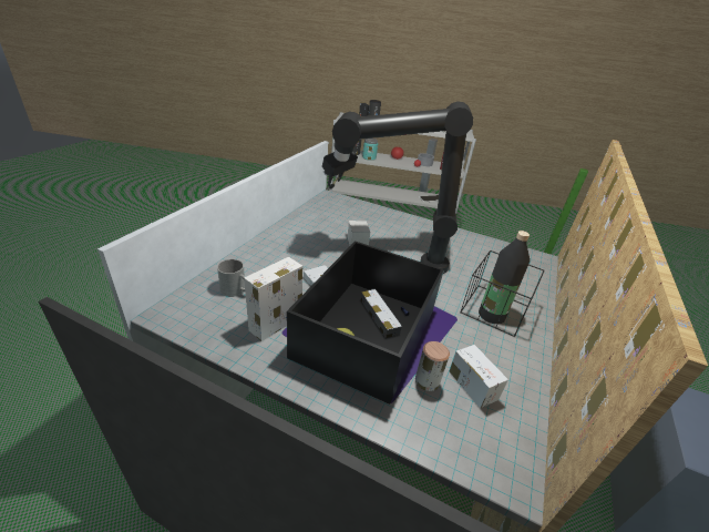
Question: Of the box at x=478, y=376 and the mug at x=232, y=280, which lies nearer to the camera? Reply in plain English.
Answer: Comparing how far the box at x=478, y=376 and the mug at x=232, y=280 are from the camera, the nearer is the box.

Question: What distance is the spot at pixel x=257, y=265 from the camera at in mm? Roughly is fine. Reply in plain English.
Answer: The photo places the spot at pixel x=257, y=265 at a depth of 1385 millimeters.

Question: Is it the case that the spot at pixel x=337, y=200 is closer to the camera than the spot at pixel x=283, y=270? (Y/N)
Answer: N

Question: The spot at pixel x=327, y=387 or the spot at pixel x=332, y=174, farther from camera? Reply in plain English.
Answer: When the spot at pixel x=327, y=387 and the spot at pixel x=332, y=174 are compared by camera distance, the farther is the spot at pixel x=332, y=174.

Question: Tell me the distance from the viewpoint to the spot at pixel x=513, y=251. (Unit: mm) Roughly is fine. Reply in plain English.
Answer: The spot at pixel x=513, y=251 lies at roughly 1109 millimeters from the camera.

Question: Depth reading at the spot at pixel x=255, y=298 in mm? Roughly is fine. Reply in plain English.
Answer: The photo places the spot at pixel x=255, y=298 at a depth of 1010 millimeters.

